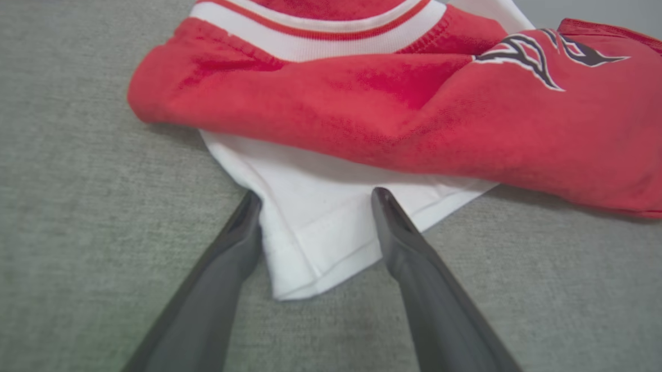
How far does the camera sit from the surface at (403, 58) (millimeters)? 127 mm
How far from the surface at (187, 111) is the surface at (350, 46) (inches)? 3 in
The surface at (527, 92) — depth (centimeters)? 12 cm
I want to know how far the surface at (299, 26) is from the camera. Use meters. 0.13 m
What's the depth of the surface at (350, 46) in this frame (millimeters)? 130 mm
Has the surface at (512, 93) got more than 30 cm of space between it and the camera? no
